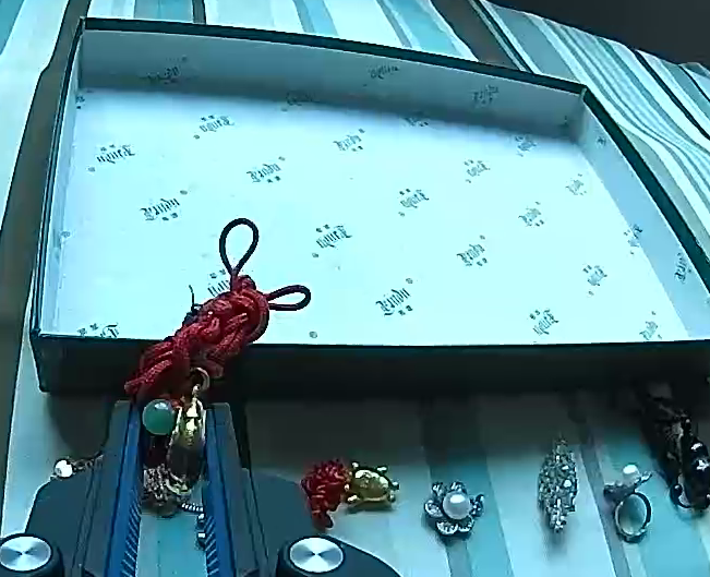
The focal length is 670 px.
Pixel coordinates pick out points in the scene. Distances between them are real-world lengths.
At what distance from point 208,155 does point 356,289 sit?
102 mm

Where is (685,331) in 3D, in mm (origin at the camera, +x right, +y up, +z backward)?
(190, -25, -349)

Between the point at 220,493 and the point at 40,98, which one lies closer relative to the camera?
the point at 220,493

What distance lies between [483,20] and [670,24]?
583 millimetres

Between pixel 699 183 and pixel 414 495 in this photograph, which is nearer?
pixel 414 495

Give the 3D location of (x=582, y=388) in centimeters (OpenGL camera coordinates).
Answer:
(10.6, -4.5, -29.4)

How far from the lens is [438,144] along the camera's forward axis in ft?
1.273

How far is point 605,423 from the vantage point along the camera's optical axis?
0.950ft

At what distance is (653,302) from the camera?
35.7 cm

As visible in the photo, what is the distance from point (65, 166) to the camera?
0.271 meters

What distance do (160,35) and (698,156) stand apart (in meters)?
0.443

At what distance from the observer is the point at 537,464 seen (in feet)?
0.865

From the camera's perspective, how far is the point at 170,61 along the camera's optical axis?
1.118ft

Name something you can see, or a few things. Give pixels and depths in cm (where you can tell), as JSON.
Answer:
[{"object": "ring", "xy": [632, 506]}, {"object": "narrow rhinestone brooch", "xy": [557, 484], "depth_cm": 25.2}, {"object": "pearl flower brooch", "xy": [454, 508], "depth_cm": 23.1}, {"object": "red knotted cord charm", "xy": [212, 326]}]

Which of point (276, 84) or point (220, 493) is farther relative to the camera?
point (276, 84)

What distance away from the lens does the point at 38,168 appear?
283 millimetres

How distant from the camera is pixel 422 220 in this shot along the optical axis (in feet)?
1.104

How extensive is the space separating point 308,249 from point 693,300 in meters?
0.222
